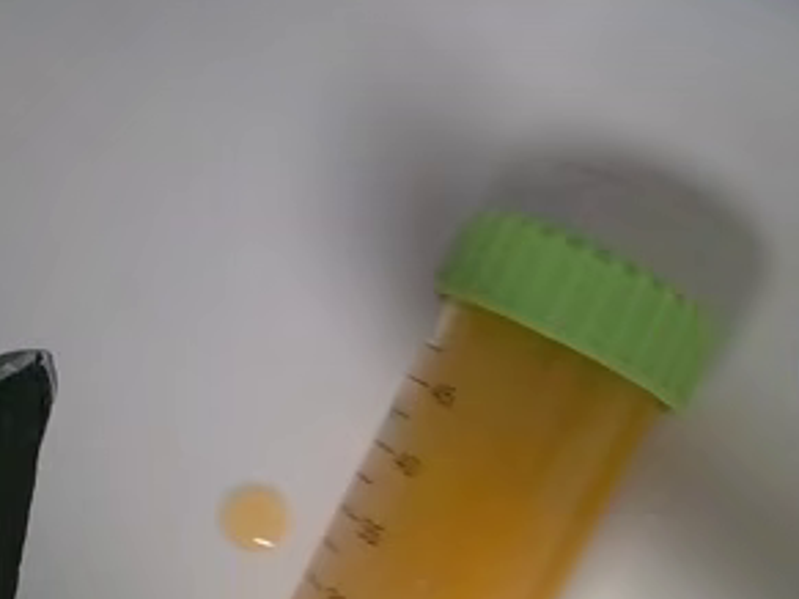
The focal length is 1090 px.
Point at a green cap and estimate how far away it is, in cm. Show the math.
Position in the image: (580, 303)
Endpoints: (456, 239), (707, 363)
Apparent size = sqrt((707 - 456)^2 + (363 - 239)^2) = 280 px
Physical size: about 3.5 cm
Depth = focal length * physical size / apparent size = 1090 * 3.5 / 280 = 13.6 cm
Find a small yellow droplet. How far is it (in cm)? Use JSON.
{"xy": [253, 515], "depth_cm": 17.2}
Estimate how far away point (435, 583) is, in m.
0.14
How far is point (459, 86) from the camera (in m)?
0.18
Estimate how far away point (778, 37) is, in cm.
15.8
